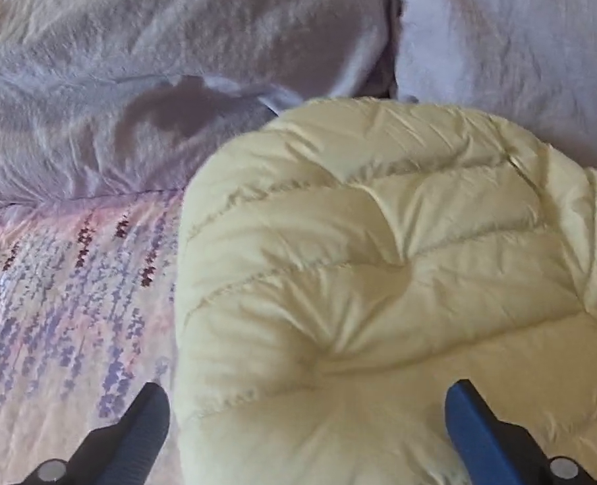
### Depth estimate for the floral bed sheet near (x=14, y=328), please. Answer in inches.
roughly 10.1 inches

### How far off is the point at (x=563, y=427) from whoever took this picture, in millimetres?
roughly 109 millimetres

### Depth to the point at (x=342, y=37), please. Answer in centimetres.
roughly 29.7 centimetres

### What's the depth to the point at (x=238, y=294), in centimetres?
roughly 16.0 centimetres

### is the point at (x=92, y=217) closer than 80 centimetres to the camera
yes

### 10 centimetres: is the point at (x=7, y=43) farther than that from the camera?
yes

